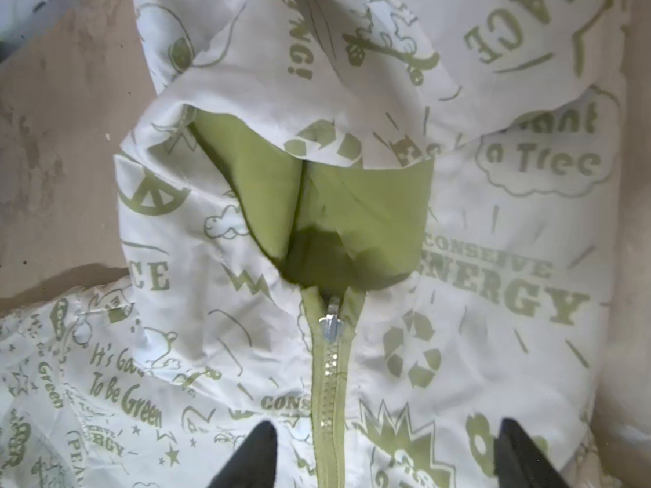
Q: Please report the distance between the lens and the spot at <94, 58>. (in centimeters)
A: I'd estimate 30.7 cm.
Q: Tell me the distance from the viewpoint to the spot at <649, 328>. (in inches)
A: I'd estimate 4.8 in.
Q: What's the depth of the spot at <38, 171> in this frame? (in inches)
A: 15.0 in from the camera.
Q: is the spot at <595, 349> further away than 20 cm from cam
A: no
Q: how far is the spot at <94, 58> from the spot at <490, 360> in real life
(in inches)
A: That's roughly 12.9 in.
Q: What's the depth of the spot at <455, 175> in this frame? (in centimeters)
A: 14.5 cm, roughly.
